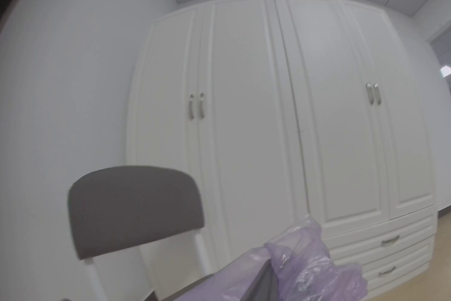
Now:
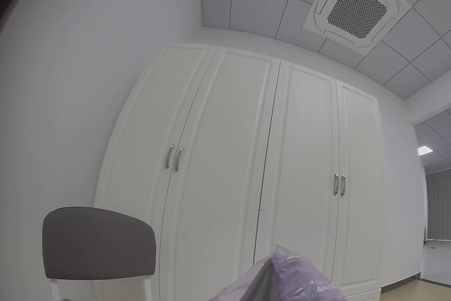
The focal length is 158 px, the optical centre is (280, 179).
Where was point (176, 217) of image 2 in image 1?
[214, 163]
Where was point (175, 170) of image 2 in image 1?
[201, 118]
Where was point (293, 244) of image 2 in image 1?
[342, 162]
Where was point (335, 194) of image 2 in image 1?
[372, 103]
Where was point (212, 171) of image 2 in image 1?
[239, 106]
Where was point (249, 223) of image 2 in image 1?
[292, 147]
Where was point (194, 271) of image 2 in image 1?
[247, 213]
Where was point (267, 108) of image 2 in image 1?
[276, 35]
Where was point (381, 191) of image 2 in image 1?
[417, 99]
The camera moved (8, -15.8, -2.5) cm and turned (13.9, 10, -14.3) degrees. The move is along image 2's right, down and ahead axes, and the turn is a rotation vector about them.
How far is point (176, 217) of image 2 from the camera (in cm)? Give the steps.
Same point in image 1: (214, 163)
Lens distortion: too large to triangulate
Estimated depth: about 56.2 cm
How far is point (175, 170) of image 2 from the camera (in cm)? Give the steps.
Same point in image 1: (201, 118)
Lens distortion: too large to triangulate
Estimated depth: about 59.2 cm
